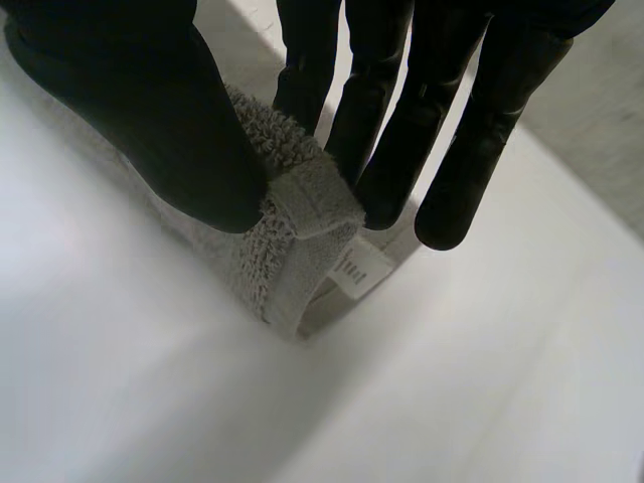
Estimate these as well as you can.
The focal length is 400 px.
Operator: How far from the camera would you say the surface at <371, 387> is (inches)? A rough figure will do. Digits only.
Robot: 11
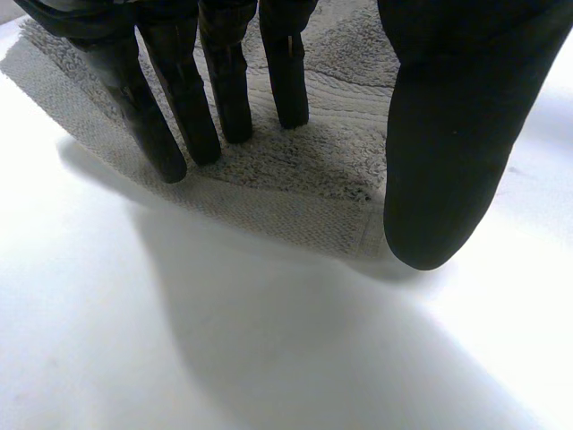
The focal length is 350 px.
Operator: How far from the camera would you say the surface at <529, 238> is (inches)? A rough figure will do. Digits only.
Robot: 10
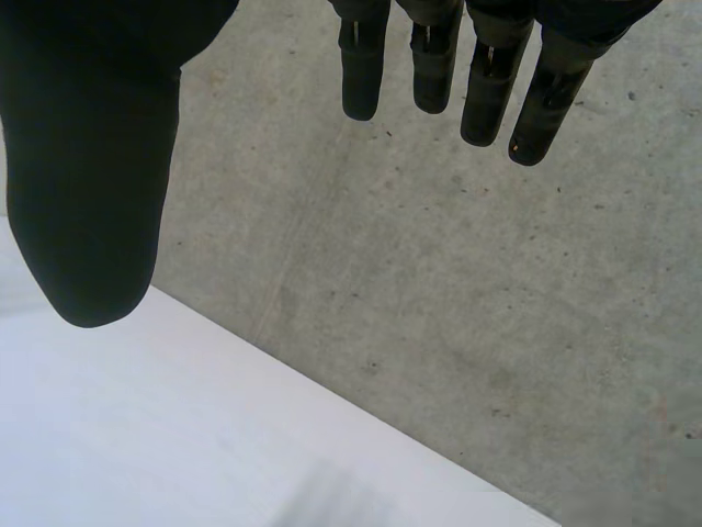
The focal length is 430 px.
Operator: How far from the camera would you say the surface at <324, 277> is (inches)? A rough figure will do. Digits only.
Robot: 29
